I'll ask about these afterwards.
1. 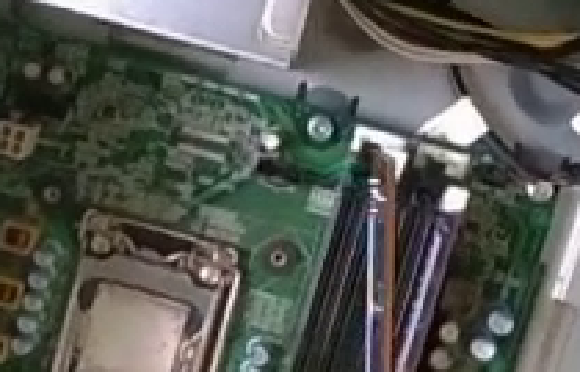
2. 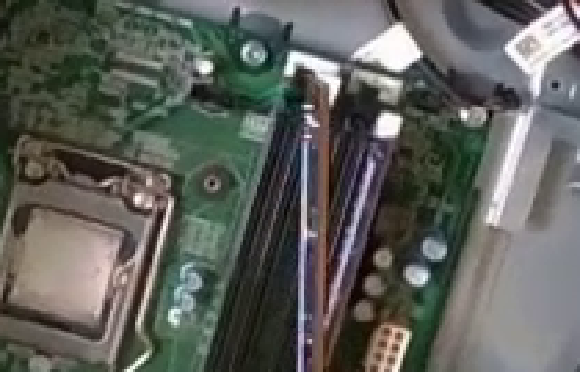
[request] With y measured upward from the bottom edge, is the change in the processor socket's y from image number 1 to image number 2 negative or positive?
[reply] positive
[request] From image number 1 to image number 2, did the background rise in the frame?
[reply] yes
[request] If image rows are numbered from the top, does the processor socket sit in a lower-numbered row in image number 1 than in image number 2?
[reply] no
